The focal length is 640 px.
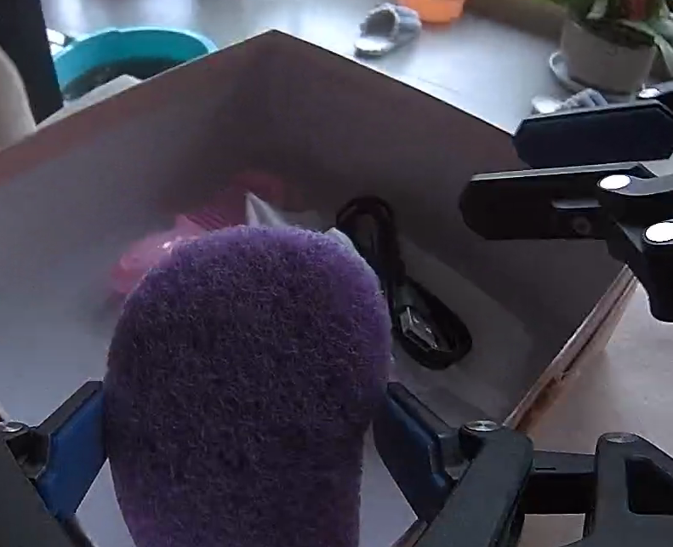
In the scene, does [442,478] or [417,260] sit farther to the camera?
[417,260]

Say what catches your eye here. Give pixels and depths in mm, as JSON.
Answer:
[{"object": "purple-and-pink sponge", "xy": [245, 389], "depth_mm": 118}, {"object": "open pink box", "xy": [37, 227], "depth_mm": 264}]

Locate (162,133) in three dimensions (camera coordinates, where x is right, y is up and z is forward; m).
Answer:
(-0.083, 0.068, 0.294)

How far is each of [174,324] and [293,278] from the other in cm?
2.4

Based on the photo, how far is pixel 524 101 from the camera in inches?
59.27

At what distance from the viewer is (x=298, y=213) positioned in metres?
0.30

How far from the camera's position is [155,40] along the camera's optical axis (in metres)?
1.35

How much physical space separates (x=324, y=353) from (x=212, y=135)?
226mm

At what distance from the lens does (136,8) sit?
187.1 cm

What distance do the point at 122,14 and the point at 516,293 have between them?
194.1 centimetres

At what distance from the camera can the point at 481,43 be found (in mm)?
1721

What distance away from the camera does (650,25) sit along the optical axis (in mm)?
1403

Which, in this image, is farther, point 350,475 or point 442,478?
point 350,475

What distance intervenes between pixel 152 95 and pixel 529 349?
200 mm

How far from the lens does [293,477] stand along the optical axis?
11.9cm

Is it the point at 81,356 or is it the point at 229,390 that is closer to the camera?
the point at 229,390

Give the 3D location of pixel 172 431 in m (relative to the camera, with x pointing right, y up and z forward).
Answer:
(-0.031, -0.031, 0.118)

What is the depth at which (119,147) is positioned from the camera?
0.28m
